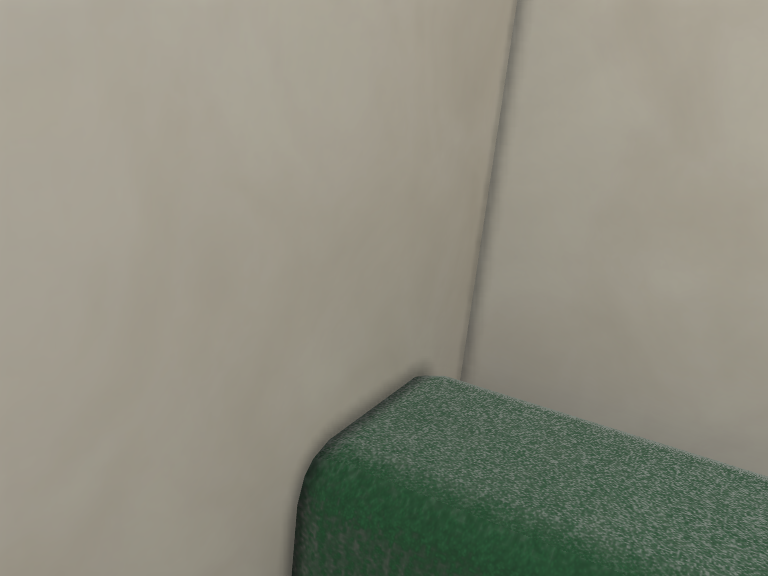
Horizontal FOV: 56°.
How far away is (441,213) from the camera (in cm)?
148.3

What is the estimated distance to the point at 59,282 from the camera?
0.69 metres

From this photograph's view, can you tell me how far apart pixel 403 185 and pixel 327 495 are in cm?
55.5

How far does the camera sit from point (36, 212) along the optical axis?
0.65 m

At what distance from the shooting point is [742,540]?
1088 millimetres

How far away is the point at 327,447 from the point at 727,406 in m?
0.90

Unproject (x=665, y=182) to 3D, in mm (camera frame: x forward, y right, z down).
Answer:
(1516, 596, -223)

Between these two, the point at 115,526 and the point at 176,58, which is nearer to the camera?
the point at 176,58

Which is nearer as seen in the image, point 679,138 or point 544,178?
point 679,138

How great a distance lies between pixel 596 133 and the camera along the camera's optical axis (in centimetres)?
156.2

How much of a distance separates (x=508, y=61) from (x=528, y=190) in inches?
11.56

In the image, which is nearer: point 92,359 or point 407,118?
point 92,359

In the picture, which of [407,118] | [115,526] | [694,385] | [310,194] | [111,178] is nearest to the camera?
[111,178]

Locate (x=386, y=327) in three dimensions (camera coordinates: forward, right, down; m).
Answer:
(1.375, 0.005, 0.076)

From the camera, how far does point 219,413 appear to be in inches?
37.94

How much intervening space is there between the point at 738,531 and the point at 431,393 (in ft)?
1.96

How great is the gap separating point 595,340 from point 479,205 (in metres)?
0.41

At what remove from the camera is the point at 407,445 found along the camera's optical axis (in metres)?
1.25

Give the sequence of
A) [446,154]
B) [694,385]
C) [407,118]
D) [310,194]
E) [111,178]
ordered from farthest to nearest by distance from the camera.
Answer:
1. [694,385]
2. [446,154]
3. [407,118]
4. [310,194]
5. [111,178]

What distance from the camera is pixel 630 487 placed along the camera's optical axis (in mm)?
1200

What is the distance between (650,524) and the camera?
1.10 meters

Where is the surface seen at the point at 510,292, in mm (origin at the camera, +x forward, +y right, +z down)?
(1736, 306, 11)

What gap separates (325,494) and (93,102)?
0.75m
